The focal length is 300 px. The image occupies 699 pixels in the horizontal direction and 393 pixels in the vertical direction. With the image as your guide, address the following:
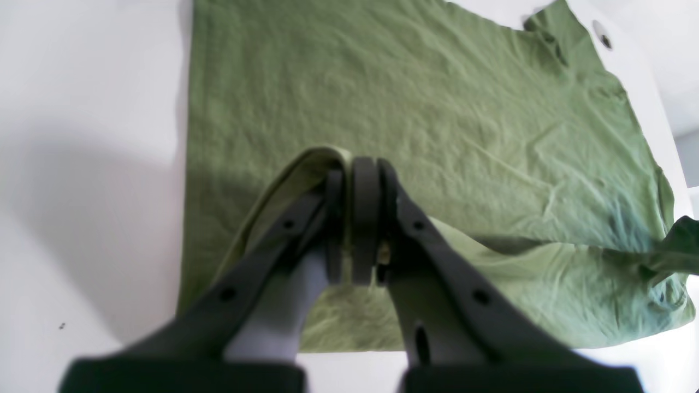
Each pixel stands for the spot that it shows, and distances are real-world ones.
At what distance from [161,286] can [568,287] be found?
32.8cm

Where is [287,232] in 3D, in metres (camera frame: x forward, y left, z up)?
(0.082, 0.019, -0.009)

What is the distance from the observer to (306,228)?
0.085m

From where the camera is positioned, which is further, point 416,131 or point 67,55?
point 416,131

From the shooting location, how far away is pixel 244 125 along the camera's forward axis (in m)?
0.202

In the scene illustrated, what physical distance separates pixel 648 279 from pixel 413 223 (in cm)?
43.2

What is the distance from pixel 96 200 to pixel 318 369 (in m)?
0.155

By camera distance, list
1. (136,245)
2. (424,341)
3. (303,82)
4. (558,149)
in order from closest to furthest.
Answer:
(424,341), (136,245), (303,82), (558,149)

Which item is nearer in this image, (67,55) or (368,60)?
(67,55)

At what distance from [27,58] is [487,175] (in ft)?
1.120

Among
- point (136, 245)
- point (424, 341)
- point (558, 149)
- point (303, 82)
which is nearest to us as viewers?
point (424, 341)

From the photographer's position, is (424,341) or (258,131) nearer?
(424,341)

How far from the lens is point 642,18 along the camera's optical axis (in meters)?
0.614

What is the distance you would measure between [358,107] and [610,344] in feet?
1.106

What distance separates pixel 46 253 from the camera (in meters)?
0.142

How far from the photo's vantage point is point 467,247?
24.3 cm

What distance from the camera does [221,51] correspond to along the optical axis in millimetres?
212

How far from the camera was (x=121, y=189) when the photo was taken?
0.533ft

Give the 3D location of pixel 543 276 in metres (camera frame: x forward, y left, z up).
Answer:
(0.266, -0.169, -0.069)

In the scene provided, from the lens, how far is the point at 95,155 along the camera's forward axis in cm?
16.3

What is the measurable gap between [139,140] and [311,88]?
0.123 metres

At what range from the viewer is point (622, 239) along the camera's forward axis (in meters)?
0.369

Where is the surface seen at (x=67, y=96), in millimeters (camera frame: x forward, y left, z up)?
(166, 164, 59)
